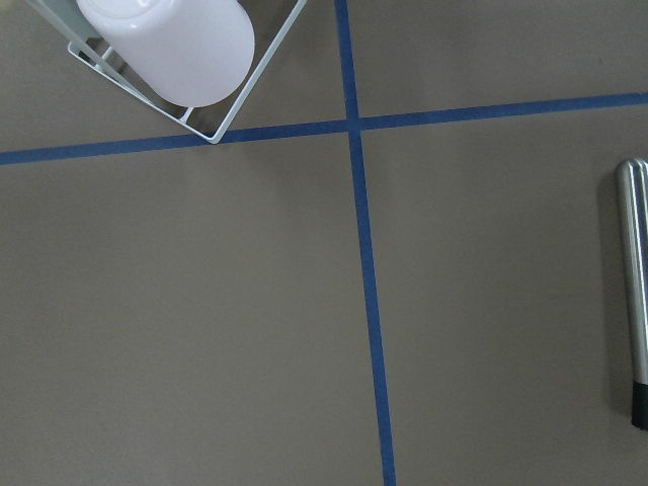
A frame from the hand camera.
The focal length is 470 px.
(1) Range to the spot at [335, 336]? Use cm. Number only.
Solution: 38
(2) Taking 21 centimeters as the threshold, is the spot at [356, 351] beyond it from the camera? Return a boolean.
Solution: True
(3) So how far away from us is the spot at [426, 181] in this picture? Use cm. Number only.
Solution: 38
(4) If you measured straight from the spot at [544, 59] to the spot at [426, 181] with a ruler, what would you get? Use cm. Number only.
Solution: 14
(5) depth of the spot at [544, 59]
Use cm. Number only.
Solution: 38
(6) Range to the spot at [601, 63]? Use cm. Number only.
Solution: 38
